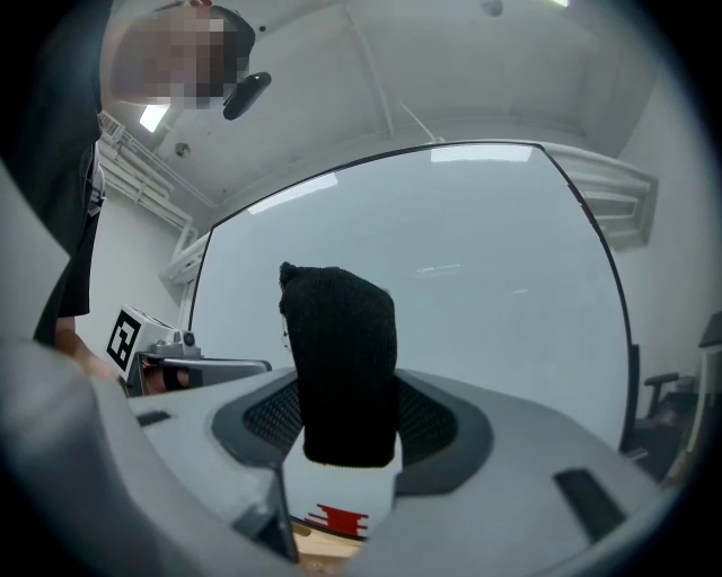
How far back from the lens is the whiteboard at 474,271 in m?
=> 0.271m.
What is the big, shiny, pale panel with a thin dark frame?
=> A whiteboard
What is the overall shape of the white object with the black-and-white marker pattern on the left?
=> Boxy, like a cube
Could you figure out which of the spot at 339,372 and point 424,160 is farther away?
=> Point 424,160.
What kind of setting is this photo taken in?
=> It is an indoor room with white walls and a white ceiling with lights and pipes.
